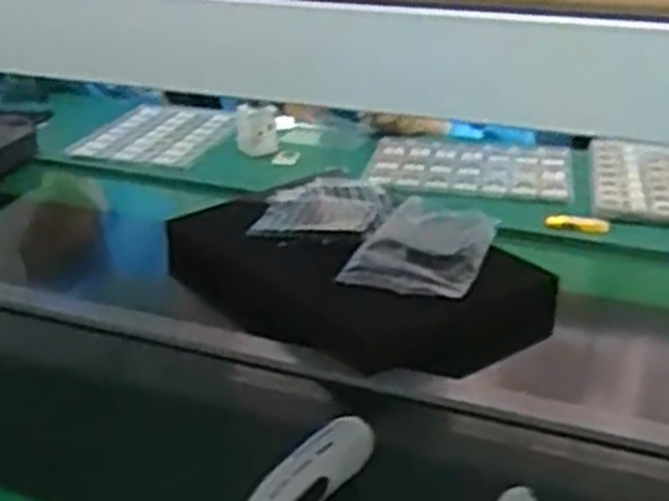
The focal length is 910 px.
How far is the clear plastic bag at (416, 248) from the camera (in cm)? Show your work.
Edges: (335, 280), (494, 223)
Real size ≈ 20.0 cm
Size in the image = √((494 - 335)² + (280 - 223)²) = 169 px
Depth = focal length · real size / size in the image = 910 · 20.0 / 169 = 107.7 cm
